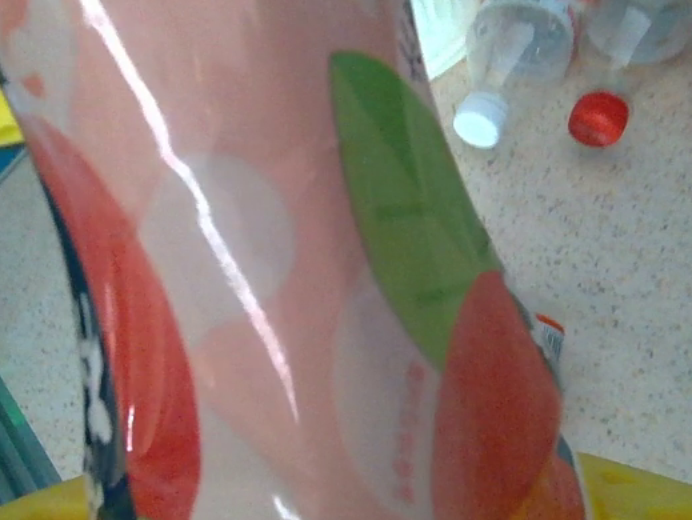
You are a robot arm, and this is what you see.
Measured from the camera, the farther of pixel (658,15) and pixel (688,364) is pixel (658,15).
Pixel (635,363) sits 25.9 cm from the camera.
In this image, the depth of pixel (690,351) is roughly 25.2 cm.
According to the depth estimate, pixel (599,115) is 28.4 cm from the camera.
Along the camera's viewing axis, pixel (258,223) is 4.5 cm out.
